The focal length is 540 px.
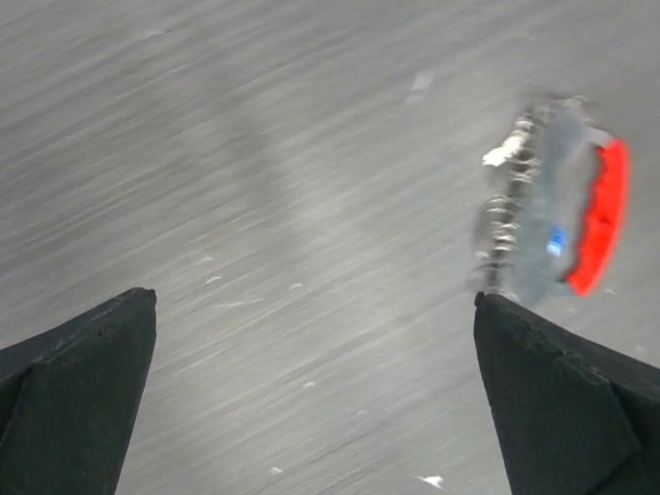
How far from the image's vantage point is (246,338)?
0.37 m

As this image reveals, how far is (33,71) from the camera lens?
1.057 feet

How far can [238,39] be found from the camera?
337mm

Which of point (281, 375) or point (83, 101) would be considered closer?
point (83, 101)

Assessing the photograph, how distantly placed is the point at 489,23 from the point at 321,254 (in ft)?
0.63

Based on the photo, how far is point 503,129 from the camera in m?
0.37

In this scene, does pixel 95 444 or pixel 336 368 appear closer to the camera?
pixel 95 444

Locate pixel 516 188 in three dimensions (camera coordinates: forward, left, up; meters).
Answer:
(0.384, -0.132, 0.042)

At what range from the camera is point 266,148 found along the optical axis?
35.2 cm

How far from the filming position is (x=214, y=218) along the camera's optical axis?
1.164ft

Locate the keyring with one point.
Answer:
(573,206)

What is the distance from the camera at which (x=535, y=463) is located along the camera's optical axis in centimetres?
10.9

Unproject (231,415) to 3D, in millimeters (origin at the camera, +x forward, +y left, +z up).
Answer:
(381, 69, -118)

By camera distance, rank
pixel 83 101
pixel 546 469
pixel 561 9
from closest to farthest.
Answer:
pixel 546 469 → pixel 83 101 → pixel 561 9

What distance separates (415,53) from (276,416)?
269 millimetres

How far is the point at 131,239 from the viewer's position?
349 mm

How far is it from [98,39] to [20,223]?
125mm
